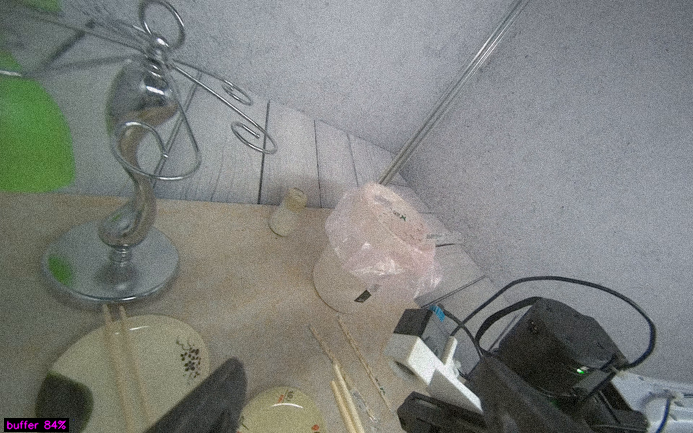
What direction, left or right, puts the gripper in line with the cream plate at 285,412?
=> Left.
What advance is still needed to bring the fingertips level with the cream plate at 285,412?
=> 148 mm.
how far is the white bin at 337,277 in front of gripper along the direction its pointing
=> 353 mm.
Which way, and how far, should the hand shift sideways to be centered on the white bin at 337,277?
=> Left 36 mm.
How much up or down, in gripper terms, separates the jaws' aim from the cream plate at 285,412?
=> Down 310 mm.
